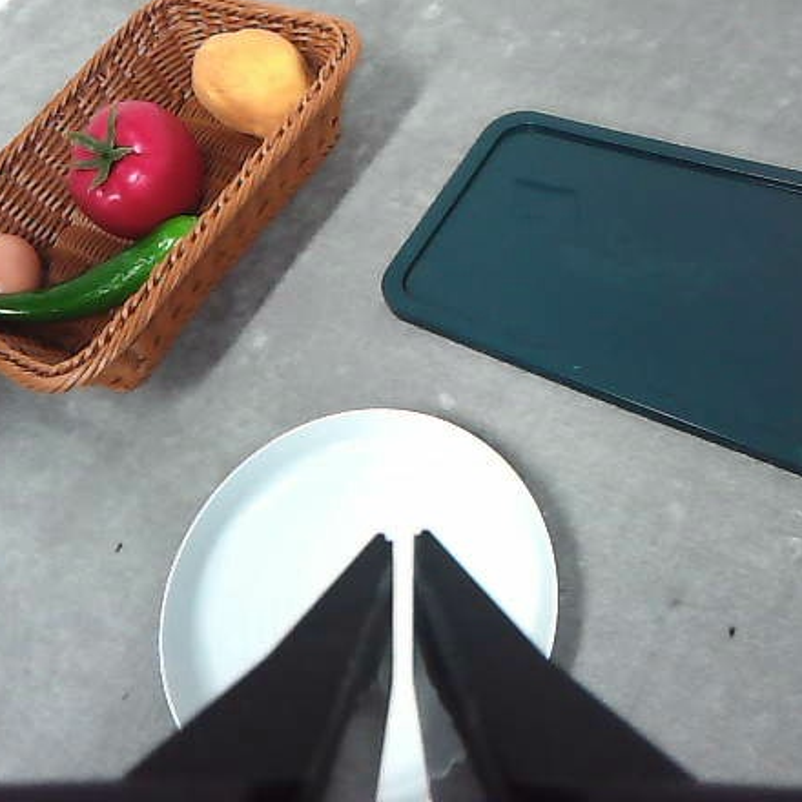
Euclidean the green pepper located at <77, 288>–the dark green tray located at <686, 292> (m) = 0.345
object width the tomato located at <139, 170> (m) = 0.083
lens-to-white plate located at <296, 549> distance (m) = 0.401
the dark green tray located at <686, 292> z-depth (m) = 0.423
